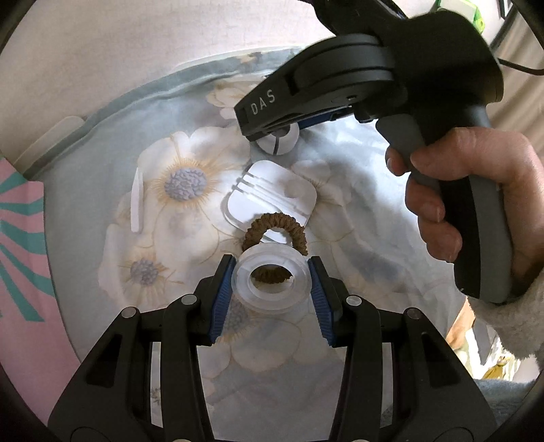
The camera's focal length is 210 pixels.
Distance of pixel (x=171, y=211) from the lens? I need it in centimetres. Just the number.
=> 14.8
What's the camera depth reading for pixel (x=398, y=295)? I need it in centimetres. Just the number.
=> 14.8
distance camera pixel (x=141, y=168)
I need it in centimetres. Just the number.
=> 15.7
